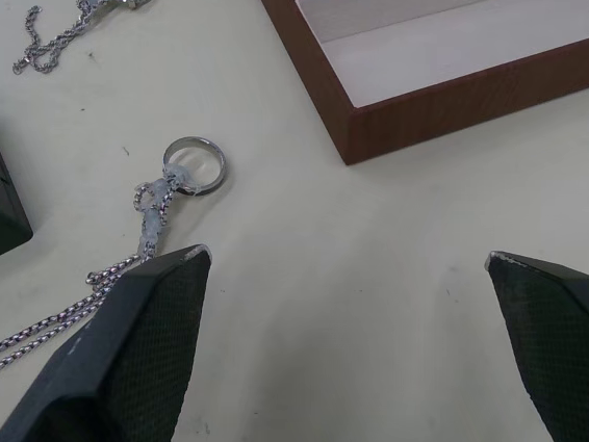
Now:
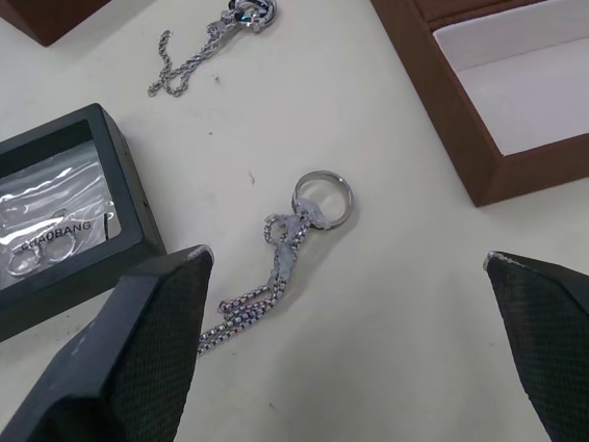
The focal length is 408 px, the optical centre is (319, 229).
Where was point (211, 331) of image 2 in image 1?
[79, 303]
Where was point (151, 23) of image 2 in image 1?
out of view
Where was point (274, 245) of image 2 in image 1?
[142, 212]
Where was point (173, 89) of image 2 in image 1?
[41, 66]
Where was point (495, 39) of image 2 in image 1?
[361, 8]
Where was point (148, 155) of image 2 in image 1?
[12, 133]
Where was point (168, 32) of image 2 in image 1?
[36, 8]
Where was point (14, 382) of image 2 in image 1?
out of view
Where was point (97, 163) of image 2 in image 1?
out of view
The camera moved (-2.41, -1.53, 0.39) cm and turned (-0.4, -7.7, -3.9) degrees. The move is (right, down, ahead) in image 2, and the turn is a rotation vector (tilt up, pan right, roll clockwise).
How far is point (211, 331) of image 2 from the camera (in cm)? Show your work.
Same point in image 1: (79, 303)
Lens distortion: small
Without the rotation = (79, 303) rotated by (0.4, 7.7, 3.9) degrees = (144, 282)
Shift in x = 144 - 211 = -67 px
Pixels from centre = 144 - 319 = -175 px
Depth = (focal length × move right - pixels from centre × move ahead) / shift = (408 × (-2.41) - (-175) × 0.39) / (-67) = (-983.28 - (-68.25)) / (-67) = -915.03 / (-67) = 13.7 cm
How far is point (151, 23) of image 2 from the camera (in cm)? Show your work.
Same point in image 1: out of view, so can't triangulate
Estimated depth ≈ 20.2 cm
